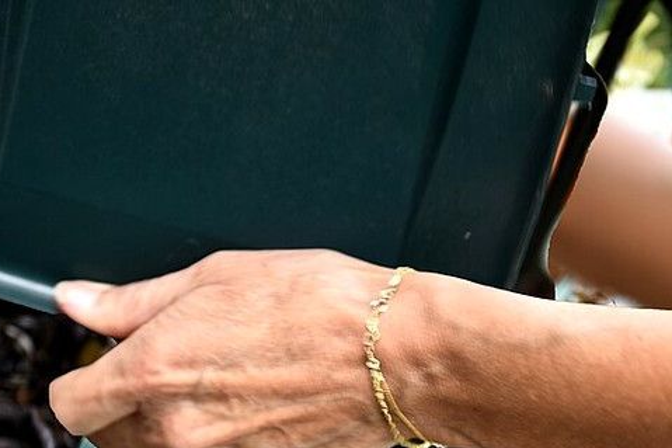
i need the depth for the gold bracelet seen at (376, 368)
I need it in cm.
61.7 cm.
